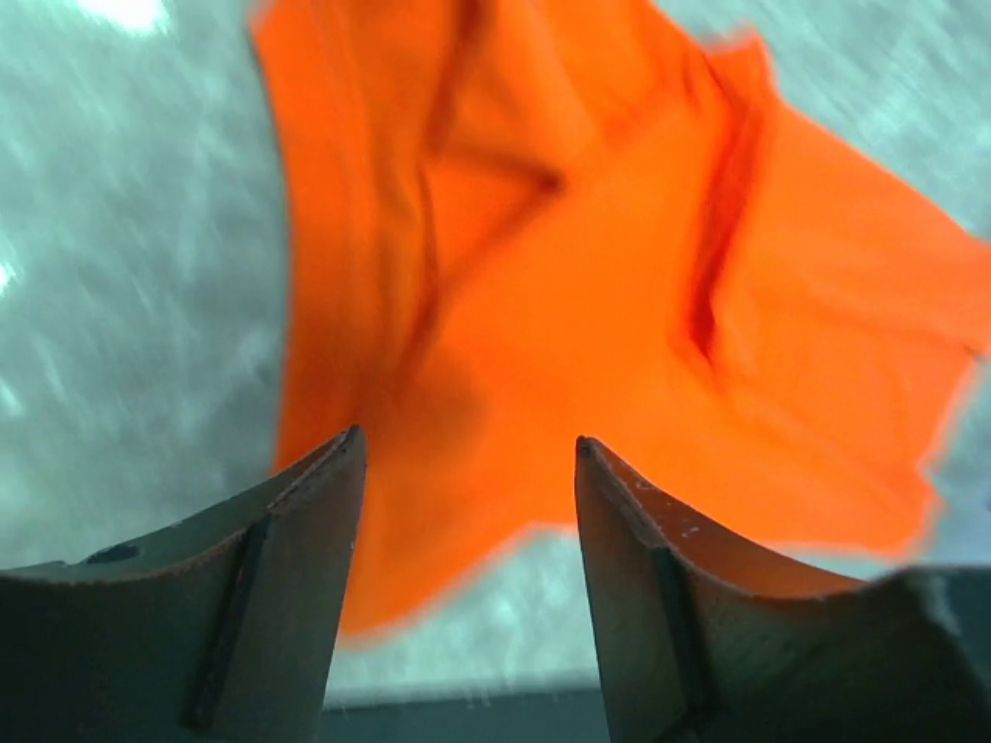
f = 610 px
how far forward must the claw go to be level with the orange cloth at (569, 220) Around 10.4 centimeters forward.
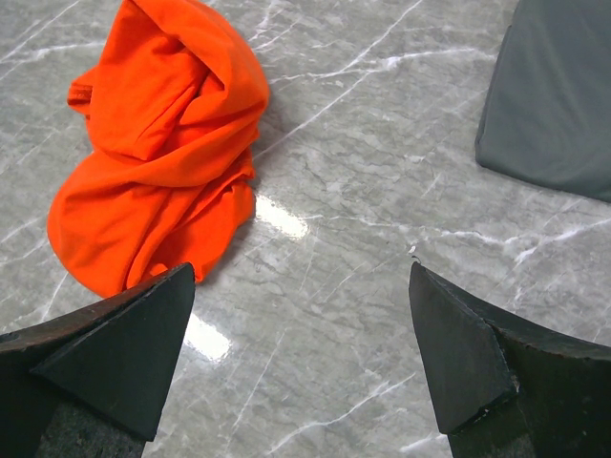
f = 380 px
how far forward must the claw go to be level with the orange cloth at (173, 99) Around 19.4 centimeters forward.
